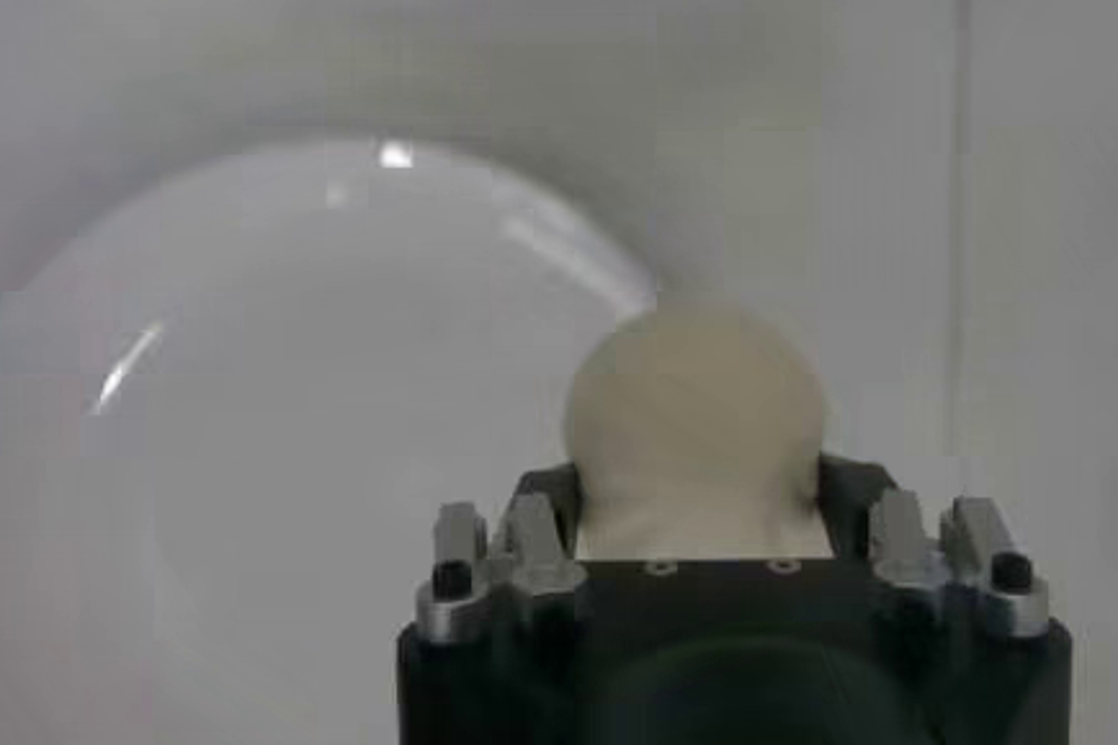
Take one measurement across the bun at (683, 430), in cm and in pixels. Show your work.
Real size ≈ 7.0 cm
Opposite edges: (565, 432), (822, 429)
Apparent size = sqrt((822 - 565)^2 + (432 - 429)^2) = 257 px
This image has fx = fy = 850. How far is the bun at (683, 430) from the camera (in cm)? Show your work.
Depth = focal length * real size / apparent size = 850 * 7.0 / 257 = 23.2 cm
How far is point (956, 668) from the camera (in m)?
0.14
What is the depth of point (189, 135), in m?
0.36
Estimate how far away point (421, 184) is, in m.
0.37
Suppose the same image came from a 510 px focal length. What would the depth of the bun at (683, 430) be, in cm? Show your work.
Depth = focal length * real size / apparent size = 510 * 7.0 / 257 = 13.9 cm
